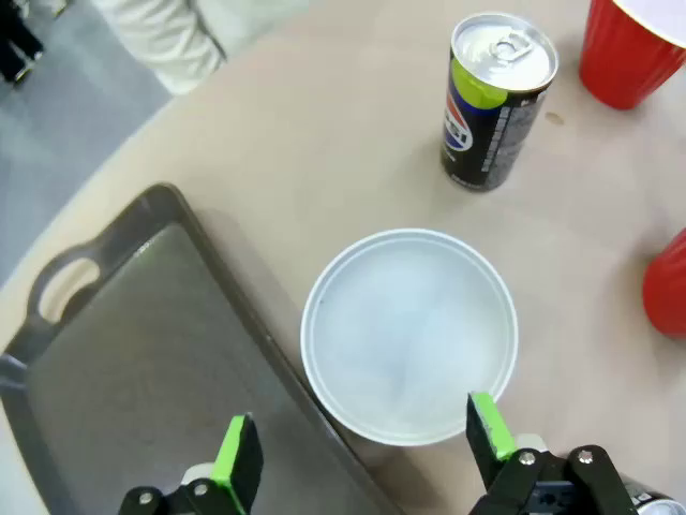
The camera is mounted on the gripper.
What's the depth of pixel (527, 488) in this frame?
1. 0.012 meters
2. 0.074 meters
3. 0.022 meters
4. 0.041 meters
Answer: 2
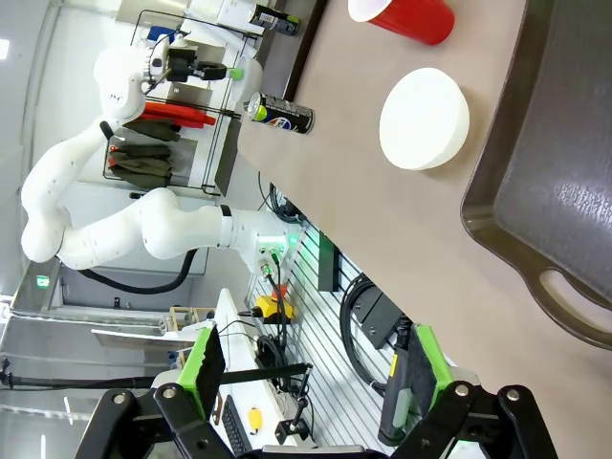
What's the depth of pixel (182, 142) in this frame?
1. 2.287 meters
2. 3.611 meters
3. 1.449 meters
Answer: 2
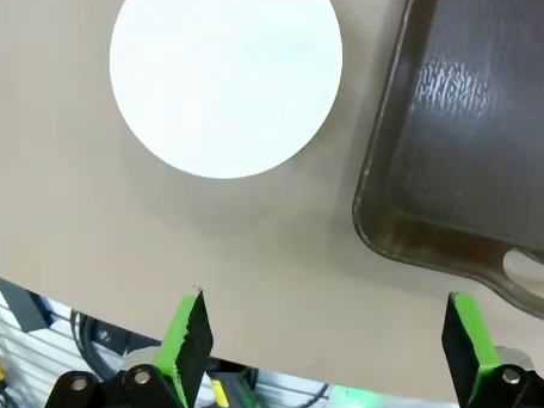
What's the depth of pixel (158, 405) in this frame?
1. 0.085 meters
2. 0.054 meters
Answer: 1
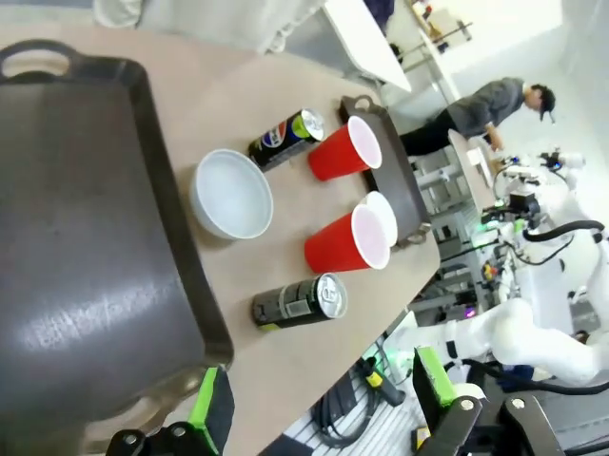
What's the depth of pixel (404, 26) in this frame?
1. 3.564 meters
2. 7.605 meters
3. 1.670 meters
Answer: 1
